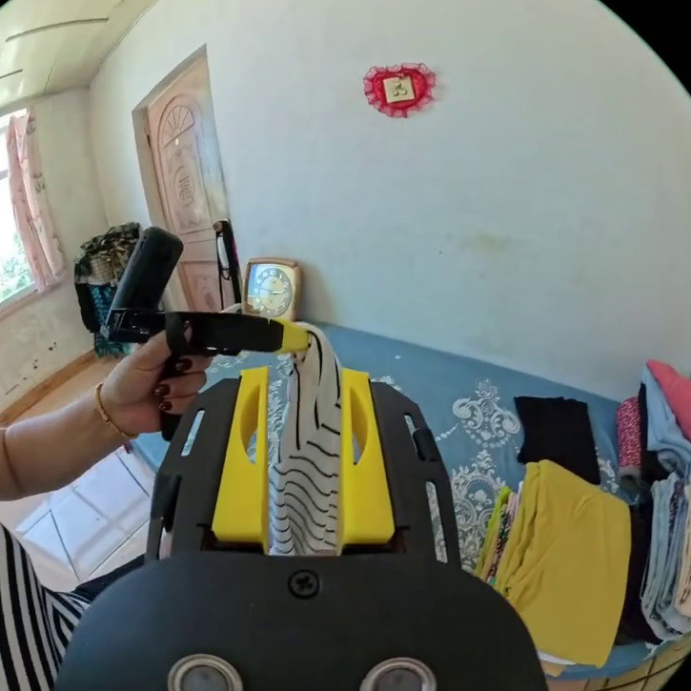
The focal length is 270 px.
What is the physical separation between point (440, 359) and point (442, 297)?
0.958 feet

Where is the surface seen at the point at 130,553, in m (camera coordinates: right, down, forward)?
(-1.191, 1.166, 0.880)

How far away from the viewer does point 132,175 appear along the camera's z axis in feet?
5.912

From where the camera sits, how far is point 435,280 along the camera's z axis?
1.217m

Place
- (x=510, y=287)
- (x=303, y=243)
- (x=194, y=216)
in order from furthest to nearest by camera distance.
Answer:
(x=194, y=216) → (x=303, y=243) → (x=510, y=287)

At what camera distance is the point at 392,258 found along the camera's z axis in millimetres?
1264

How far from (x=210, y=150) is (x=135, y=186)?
3.929ft

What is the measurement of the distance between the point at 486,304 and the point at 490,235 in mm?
299

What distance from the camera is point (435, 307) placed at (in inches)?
50.09

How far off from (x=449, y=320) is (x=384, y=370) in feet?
1.332

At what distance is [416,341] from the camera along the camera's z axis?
4.569 feet

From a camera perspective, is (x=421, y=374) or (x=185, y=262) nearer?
(x=421, y=374)

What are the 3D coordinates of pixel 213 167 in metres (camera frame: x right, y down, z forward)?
(-0.842, -1.266, 1.492)

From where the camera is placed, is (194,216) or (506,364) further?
(194,216)

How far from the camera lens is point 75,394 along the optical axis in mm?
1867

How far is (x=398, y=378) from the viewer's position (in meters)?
1.140

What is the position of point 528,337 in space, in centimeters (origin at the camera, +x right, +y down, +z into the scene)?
(83.9, -5.5, 109.2)

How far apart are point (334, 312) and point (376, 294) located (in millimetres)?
293

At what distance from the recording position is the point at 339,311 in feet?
5.024

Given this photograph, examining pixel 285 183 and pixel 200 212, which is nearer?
pixel 285 183

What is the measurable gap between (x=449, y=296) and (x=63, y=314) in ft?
12.508

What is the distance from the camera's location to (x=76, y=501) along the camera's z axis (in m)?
1.014

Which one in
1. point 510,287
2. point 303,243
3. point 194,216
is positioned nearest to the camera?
point 510,287
